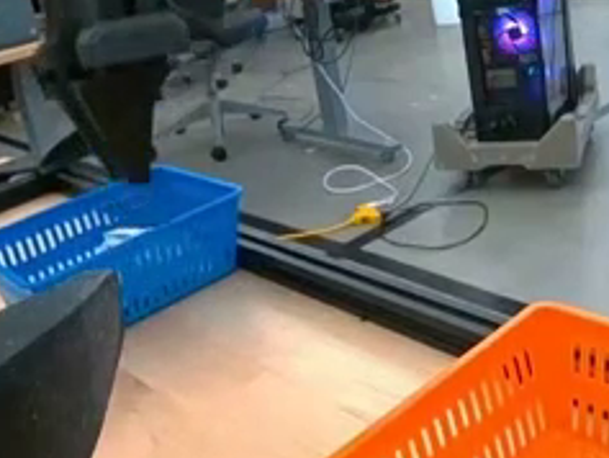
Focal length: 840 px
**depth of point (x=525, y=366)
Roughly is fine.**
roughly 35 centimetres

**Please determine whether point (x=176, y=335) is closer to the camera than point (x=289, y=410). True or false?**
false

**From the camera, how far is point (x=355, y=307)? Roughly is fine.**
roughly 49 centimetres

**how far away is point (x=456, y=145) from the camera in this shot
Roughly is fine.**
roughly 257 centimetres

**Tell me the distance from the viewpoint to point (x=515, y=57). Roughly is fine.**
roughly 241 centimetres

**Is point (x=335, y=353) more distant from the camera than 60 centimetres? True or false?**
false

**Say how far point (x=335, y=353) is from point (x=355, y=307). Roughly is fine.**
roughly 4 centimetres

**If you measured straight from point (x=456, y=145) to point (x=525, y=366) with a ruler, what would you get? Roughly is fine.**
roughly 227 centimetres

